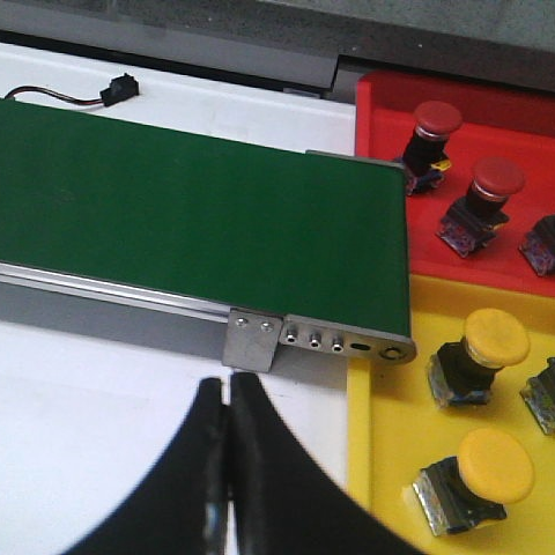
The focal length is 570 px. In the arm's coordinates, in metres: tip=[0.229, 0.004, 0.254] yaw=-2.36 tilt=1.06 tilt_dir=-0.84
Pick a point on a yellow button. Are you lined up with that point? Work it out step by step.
Yellow button: at (496, 467)
Where the gripper would land if lowered straight down: below the picture
Offset right in the picture ≈ 0.144 m
Offset up in the picture ≈ 0.054 m
Picture right, in the arm's axes = (cos(yaw), sin(yaw)) = (cos(-2.36), sin(-2.36)) = (-0.710, -0.704)
Picture up, in the arm's axes = (-sin(yaw), cos(yaw)) = (0.704, -0.710)
Move = offset right × picture right + offset up × picture up = 0.144 × (-0.710, -0.704) + 0.054 × (0.704, -0.710) = (-0.064, -0.140) m
Goal = tip + move = (0.229, 0.004) + (-0.064, -0.140) = (0.165, -0.136) m
Distance to move = √((-0.064)² + (-0.140)²) = 0.154 m
Lined up (within 0.02 m)? 0.154 ≥ 0.02, so no
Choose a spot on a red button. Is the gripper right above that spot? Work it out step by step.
Red button: at (437, 116)
Where the gripper would land if lowered straight down: below the picture
Offset right in the picture ≈ 0.183 m
Offset up in the picture ≈ 0.334 m
Picture right, in the arm's axes = (cos(yaw), sin(yaw)) = (cos(-2.36), sin(-2.36)) = (-0.710, -0.704)
Picture up, in the arm's axes = (-sin(yaw), cos(yaw)) = (0.704, -0.710)
Move = offset right × picture right + offset up × picture up = 0.183 × (-0.710, -0.704) + 0.334 × (0.704, -0.710) = (0.105, -0.366) m
Goal = tip + move = (0.229, 0.004) + (0.105, -0.366) = (0.334, -0.362) m
Distance to move = √(0.105² + (-0.366)²) = 0.381 m
Lined up (within 0.02 m)? 0.381 ≥ 0.02, so no
